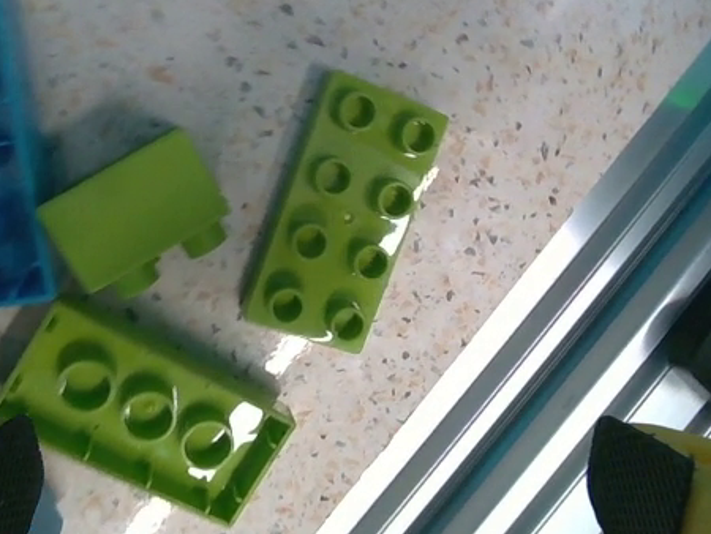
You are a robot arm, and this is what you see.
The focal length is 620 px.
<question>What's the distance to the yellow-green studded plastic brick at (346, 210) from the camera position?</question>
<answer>14.8 cm.</answer>
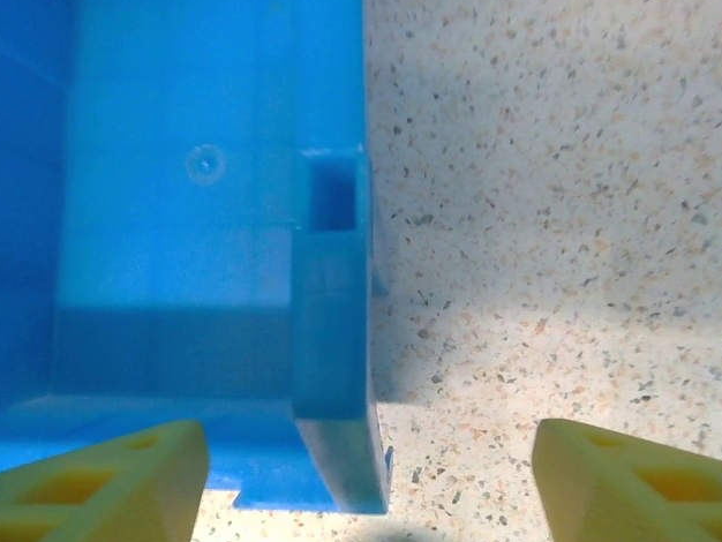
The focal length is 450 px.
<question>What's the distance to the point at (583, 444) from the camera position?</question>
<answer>7.6 cm.</answer>
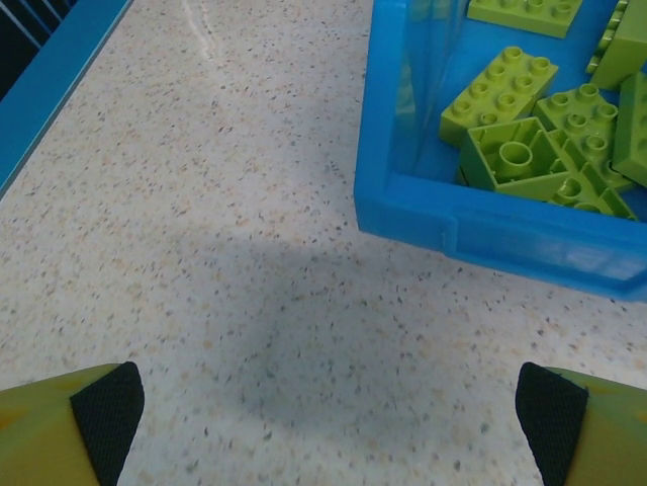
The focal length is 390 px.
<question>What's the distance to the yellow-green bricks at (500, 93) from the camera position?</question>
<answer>20.9 cm.</answer>
